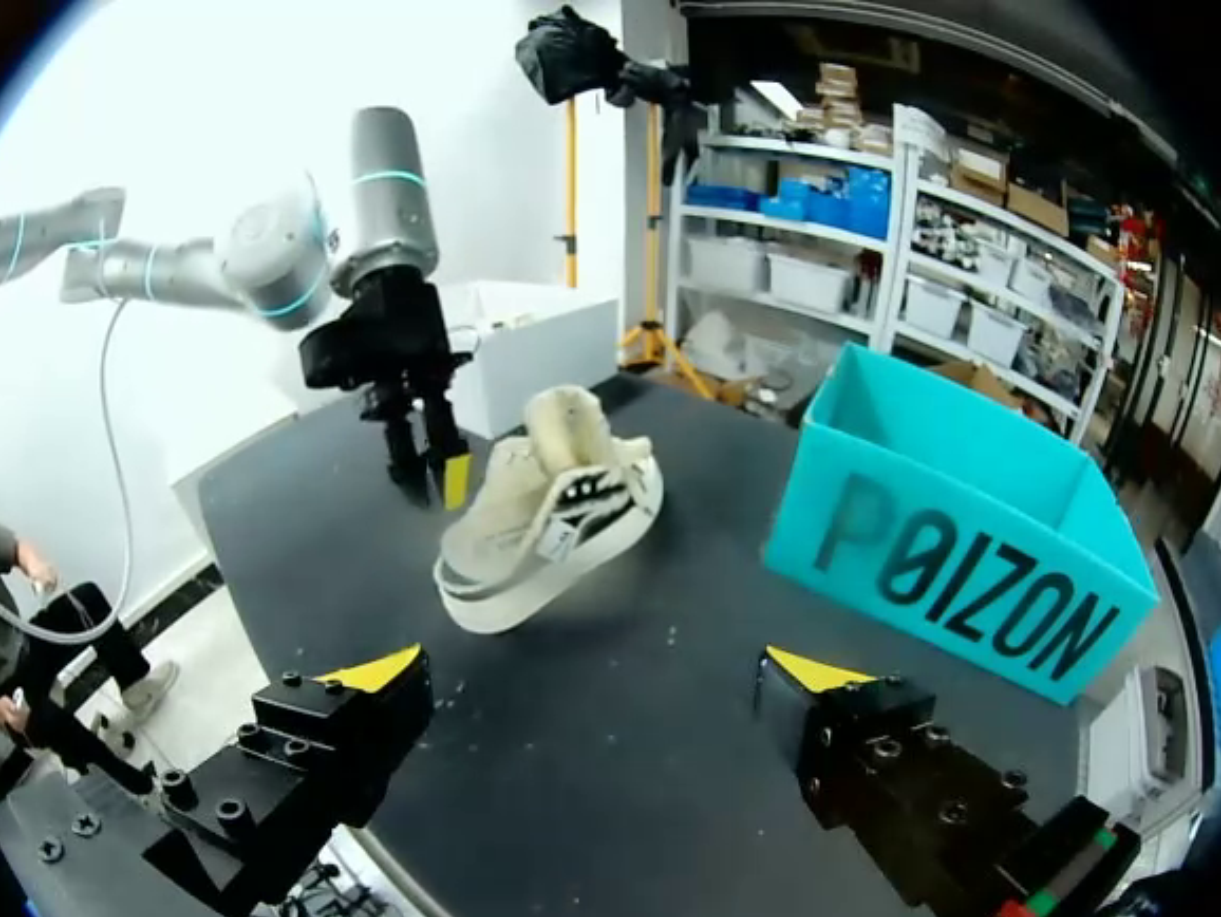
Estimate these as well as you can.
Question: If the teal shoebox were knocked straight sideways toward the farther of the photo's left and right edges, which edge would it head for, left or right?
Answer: Left.

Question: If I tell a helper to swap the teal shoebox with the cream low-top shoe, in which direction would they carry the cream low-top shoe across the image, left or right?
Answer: Right.

